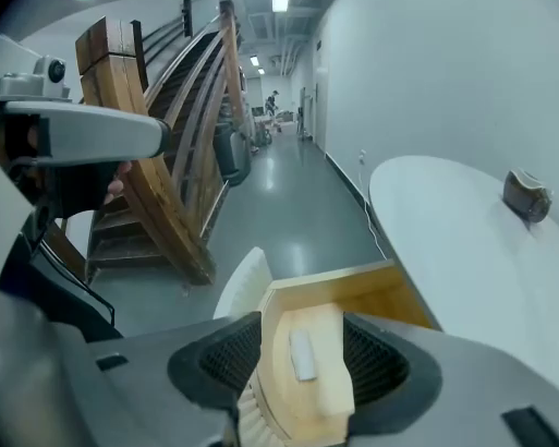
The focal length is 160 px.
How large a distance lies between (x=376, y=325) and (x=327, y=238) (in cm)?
119.4

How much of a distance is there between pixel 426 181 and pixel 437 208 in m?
0.087

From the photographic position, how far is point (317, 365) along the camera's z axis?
227 mm

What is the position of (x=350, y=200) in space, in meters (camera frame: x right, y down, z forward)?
(0.718, -0.246, 1.584)

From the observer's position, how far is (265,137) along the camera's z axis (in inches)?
130.80

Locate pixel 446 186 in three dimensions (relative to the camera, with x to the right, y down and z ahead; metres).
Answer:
(0.276, -0.066, 0.195)

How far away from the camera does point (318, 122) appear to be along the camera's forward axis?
2.766 metres

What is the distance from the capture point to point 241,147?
75.04 inches

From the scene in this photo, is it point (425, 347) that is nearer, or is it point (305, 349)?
point (425, 347)

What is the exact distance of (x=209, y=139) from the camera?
1411mm

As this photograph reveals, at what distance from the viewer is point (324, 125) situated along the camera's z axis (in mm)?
2427

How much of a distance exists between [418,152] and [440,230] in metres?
0.849

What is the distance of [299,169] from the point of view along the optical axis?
223.3cm

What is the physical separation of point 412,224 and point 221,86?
2.349 meters

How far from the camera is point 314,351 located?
0.246 meters

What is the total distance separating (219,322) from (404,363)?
0.085 meters

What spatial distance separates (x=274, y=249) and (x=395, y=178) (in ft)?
3.307

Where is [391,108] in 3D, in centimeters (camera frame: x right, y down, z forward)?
(68.5, -74.7, 79.0)

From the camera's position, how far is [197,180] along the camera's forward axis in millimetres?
1187

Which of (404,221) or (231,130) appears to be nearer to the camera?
(404,221)

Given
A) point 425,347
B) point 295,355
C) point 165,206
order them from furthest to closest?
point 165,206 → point 295,355 → point 425,347

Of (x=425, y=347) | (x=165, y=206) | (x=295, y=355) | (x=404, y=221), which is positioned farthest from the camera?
(x=165, y=206)

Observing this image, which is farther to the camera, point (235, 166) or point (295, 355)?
point (235, 166)
